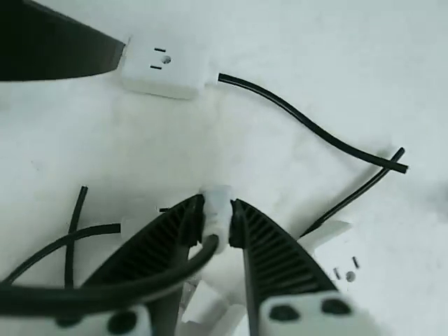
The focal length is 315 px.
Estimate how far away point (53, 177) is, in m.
0.179
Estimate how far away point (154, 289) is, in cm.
8.1
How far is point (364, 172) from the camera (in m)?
0.199
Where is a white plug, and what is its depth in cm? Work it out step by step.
Location: (215, 214)
Edge pixels: (203, 219), (230, 219)
Apparent size = 230 - 203 = 27 px
True size ≈ 1.1 cm
Distance from the camera = focal length * true size / apparent size = 315 * 1.1 / 27 = 12.8 cm
